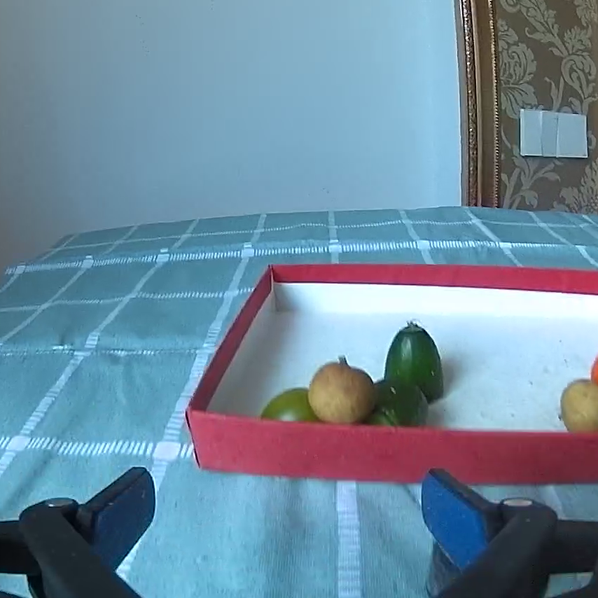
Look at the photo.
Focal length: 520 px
Operator: Which side of the frame, left or right, is free of the box near (515, 337)?
Robot: left
Operator: If this photo were flipped top to bottom, which half would the part of the box near (515, 337) appear in, left or right?
Robot: right
